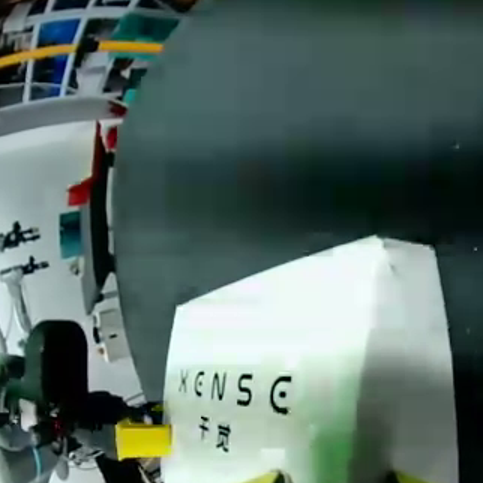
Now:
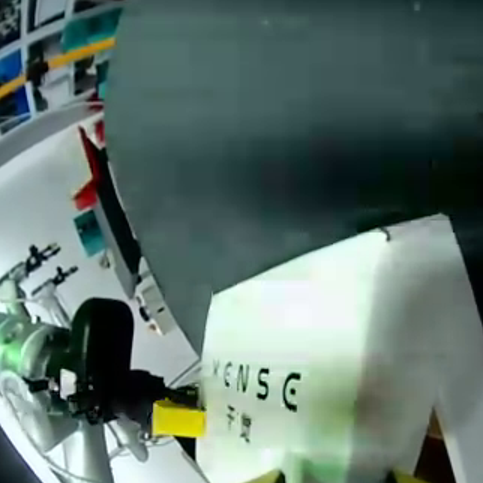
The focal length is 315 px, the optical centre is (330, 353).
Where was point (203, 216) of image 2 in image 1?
[187, 225]
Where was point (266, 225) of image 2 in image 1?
[244, 236]
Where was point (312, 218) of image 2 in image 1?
[290, 229]
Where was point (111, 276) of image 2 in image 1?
[76, 286]
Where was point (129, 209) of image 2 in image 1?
[117, 214]
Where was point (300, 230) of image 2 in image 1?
[276, 241]
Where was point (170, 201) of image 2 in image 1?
[159, 208]
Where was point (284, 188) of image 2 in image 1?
[271, 200]
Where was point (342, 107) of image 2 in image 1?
[342, 133]
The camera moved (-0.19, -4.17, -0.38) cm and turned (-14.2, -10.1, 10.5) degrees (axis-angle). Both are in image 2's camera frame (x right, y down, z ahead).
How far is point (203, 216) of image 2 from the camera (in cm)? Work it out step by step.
Match in image 1: (187, 225)
Lens distortion: too large to triangulate
Estimated depth ≈ 28.1 cm
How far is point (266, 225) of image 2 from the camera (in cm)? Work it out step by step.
Match in image 1: (244, 236)
Lens distortion: too large to triangulate
Estimated depth ≈ 21.2 cm
